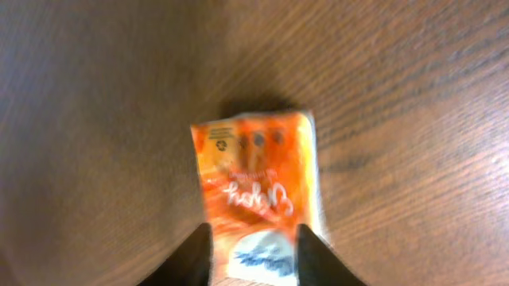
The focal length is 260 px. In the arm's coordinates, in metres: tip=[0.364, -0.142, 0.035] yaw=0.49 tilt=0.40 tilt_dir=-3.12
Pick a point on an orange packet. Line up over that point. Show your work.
Orange packet: at (255, 148)
Where the gripper would land: (260, 223)
Gap right in the picture ≈ -0.005 m
Gap up in the picture ≈ 0.030 m
Picture right, in the arm's axes = (cos(yaw), sin(yaw)) = (cos(0.49), sin(0.49)) = (0.882, 0.471)
Picture up, in the arm's axes = (-sin(yaw), cos(yaw)) = (-0.471, 0.882)
Move = gap right × picture right + gap up × picture up = -0.005 × (0.882, 0.471) + 0.030 × (-0.471, 0.882) = (-0.019, 0.024) m
Goal = tip + move = (0.364, -0.142) + (-0.019, 0.024) = (0.345, -0.118) m
Length of the move = √((-0.019)² + 0.024²) = 0.031 m
Lined up before the move (within 0.02 m)? 0.031 ≥ 0.02, so no
